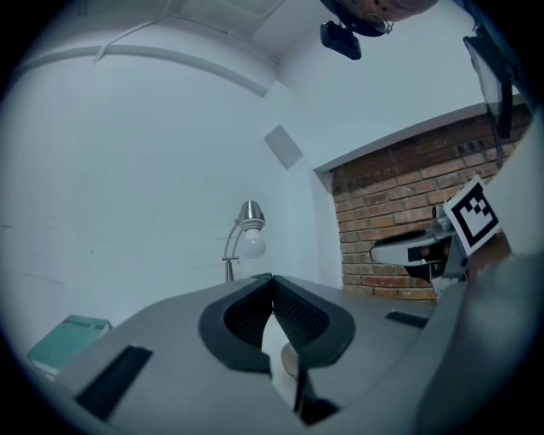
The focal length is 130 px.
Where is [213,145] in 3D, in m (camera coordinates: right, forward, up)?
(-0.256, 0.501, 0.308)

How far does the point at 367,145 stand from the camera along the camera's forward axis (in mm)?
447

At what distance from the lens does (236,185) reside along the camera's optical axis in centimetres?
53.8

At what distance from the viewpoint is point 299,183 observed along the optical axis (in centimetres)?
67.4

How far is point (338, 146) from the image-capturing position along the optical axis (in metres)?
0.541

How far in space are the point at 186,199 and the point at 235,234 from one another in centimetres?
22.5

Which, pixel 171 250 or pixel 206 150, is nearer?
pixel 171 250

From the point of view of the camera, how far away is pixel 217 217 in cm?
46.2

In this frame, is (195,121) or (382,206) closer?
(195,121)

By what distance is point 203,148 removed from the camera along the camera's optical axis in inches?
18.48

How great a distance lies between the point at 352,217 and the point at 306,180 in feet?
1.044

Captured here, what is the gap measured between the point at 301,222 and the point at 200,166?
52.8cm

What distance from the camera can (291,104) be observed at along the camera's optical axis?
708 mm

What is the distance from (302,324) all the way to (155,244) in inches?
18.07

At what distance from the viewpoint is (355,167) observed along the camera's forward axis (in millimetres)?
610

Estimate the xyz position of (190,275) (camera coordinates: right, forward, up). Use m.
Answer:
(-0.269, 0.363, -0.203)

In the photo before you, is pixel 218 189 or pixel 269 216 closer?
pixel 218 189

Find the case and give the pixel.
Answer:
[290, 360]
